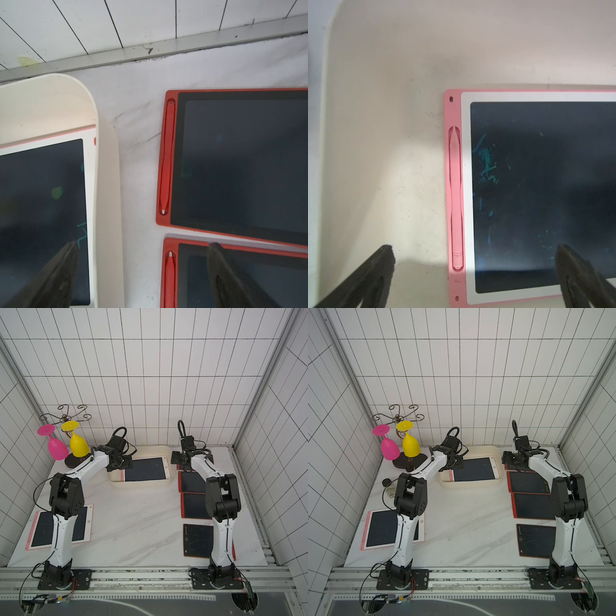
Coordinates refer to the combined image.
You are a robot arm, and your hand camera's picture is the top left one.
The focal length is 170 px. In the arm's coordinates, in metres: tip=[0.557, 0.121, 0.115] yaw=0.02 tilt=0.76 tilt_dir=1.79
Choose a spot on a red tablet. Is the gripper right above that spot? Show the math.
Red tablet: at (276, 280)
Going straight down, the gripper lands at: (159, 230)
Offset right in the image ~ 0.102 m
Offset up in the image ~ -0.034 m
Image right, in the arm's axes = (cos(yaw), sin(yaw)) = (cos(0.02), sin(0.02)) = (1.000, 0.020)
Image up, in the arm's axes = (-sin(yaw), cos(yaw)) = (-0.020, 1.000)
Move = offset right * image right + offset up * image up = 0.102 * (1.000, 0.020) + (-0.034) * (-0.020, 1.000) = (0.103, -0.032) m
Target = tip + move = (0.557, 0.121) + (0.103, -0.032) = (0.660, 0.089) m
Length of the move = sqrt(0.103**2 + (-0.032)**2) = 0.108 m
Lined up (within 0.02 m)? 0.108 >= 0.02, so no
